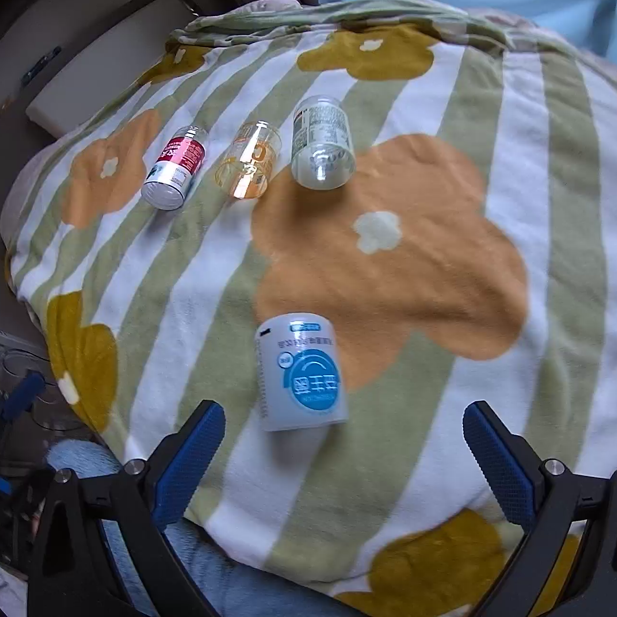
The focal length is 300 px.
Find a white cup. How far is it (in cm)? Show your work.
Pixel: (300, 373)
Edges: (294, 313), (305, 428)
Size in pixels = √((305 − 294)² + (428 − 313)²) = 116 px
Real size ≈ 7.6 cm
Distance from the camera = focal length × real size / size in pixels = 300 × 7.6 / 116 = 19.7 cm
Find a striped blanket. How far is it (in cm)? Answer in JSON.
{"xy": [580, 263], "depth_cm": 20.5}
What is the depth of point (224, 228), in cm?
29.8
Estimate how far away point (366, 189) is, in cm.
27.5
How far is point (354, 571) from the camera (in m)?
0.183
